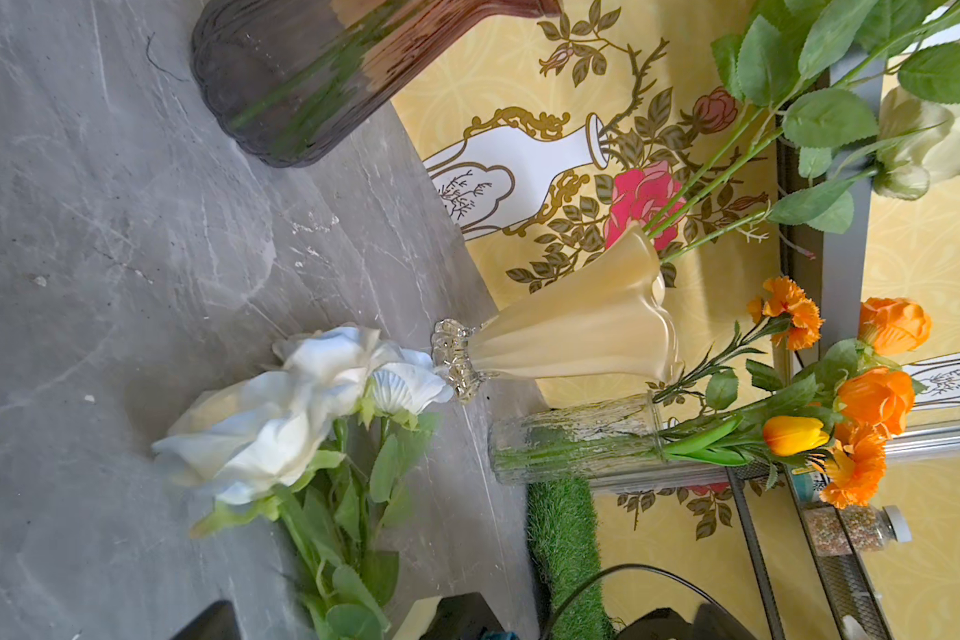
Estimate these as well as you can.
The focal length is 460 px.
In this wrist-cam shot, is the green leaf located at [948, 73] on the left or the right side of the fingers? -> right
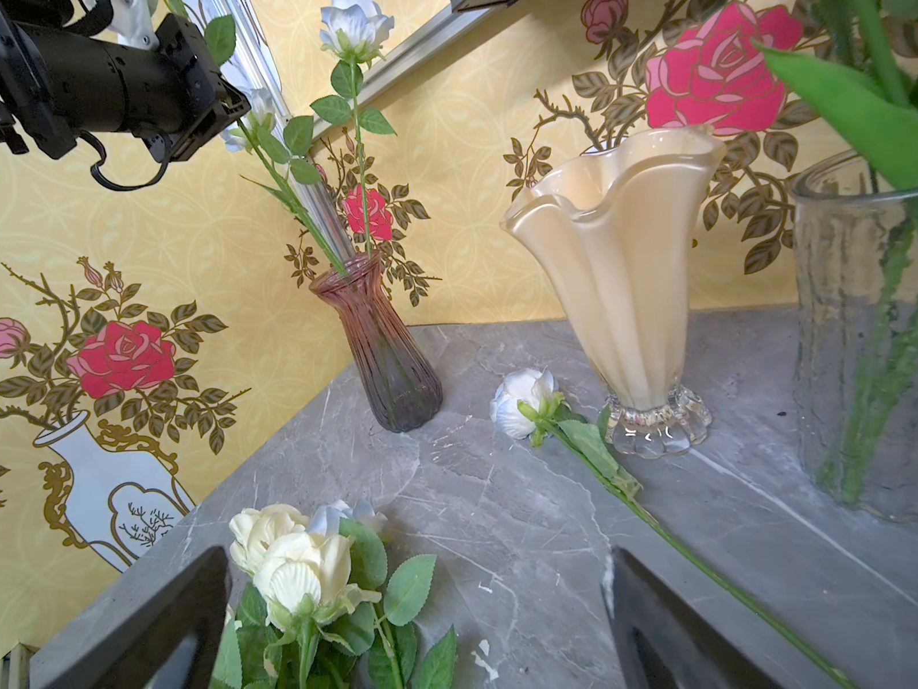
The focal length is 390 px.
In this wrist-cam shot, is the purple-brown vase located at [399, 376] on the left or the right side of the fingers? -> left
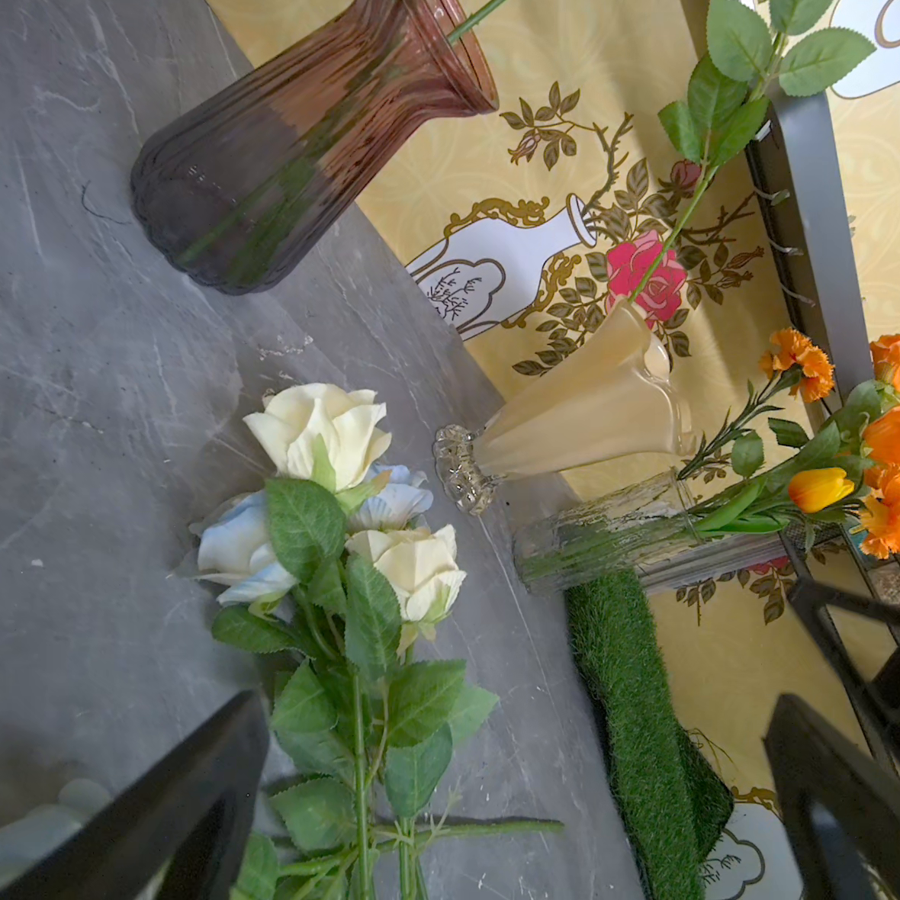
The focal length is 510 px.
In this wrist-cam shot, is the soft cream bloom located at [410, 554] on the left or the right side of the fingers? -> left
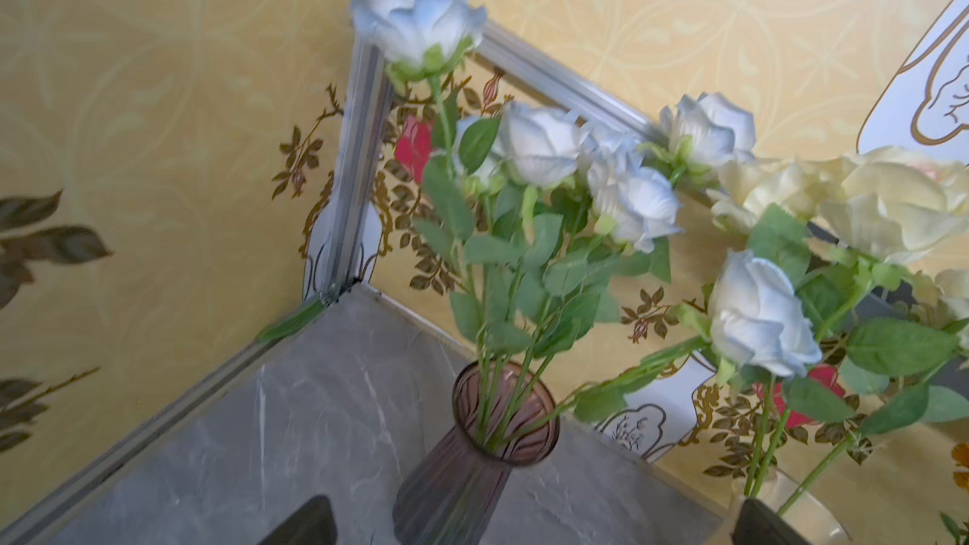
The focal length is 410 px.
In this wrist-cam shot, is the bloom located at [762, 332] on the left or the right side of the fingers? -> right
